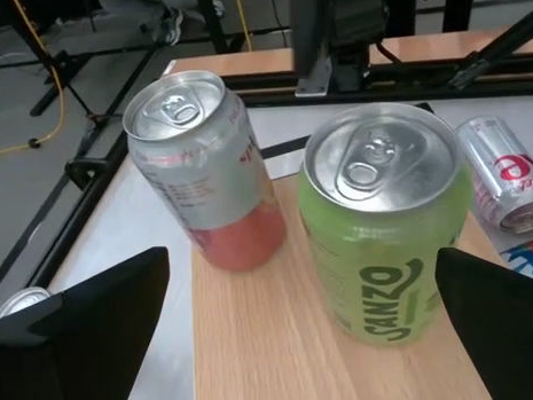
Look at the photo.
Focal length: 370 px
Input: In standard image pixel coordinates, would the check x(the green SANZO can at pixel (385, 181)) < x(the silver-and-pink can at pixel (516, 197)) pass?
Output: yes
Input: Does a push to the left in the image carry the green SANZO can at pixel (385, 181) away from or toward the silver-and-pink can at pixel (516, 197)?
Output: away from
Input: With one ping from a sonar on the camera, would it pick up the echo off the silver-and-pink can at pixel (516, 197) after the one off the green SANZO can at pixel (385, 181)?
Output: yes
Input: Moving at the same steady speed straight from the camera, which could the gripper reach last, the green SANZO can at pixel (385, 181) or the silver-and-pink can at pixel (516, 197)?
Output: the silver-and-pink can
